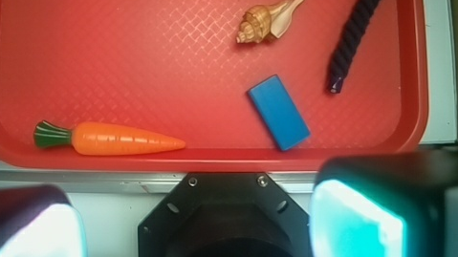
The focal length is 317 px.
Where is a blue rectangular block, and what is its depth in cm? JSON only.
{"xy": [278, 112], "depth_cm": 27.8}
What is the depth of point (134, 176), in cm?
28.4
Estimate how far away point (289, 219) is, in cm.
25.5
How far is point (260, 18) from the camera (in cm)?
26.0
